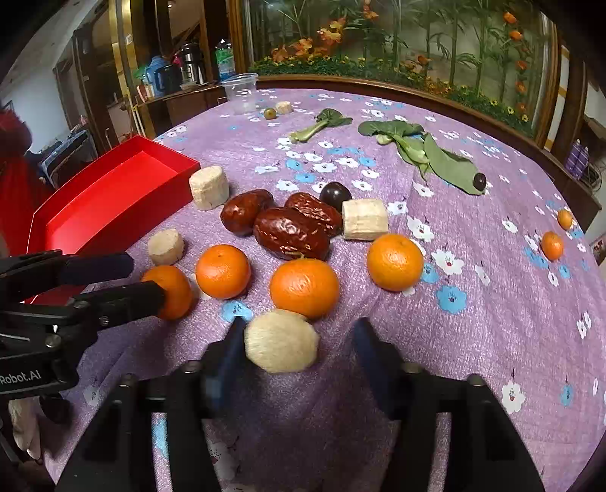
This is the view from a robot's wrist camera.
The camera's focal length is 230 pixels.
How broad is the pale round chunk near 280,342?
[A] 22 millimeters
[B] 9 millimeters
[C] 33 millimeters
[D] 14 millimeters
[C] 33 millimeters

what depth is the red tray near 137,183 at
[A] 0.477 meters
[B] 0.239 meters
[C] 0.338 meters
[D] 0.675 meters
[B] 0.239 meters

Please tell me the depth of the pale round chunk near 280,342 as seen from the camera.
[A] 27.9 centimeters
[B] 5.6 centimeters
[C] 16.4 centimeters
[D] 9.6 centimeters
[D] 9.6 centimeters

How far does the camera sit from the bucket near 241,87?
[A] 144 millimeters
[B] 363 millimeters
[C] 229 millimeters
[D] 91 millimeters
[B] 363 millimeters

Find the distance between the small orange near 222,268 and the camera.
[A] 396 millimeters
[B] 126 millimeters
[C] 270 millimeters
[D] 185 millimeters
[B] 126 millimeters

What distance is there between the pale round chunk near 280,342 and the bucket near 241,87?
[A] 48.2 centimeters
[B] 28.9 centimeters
[A] 48.2 centimeters

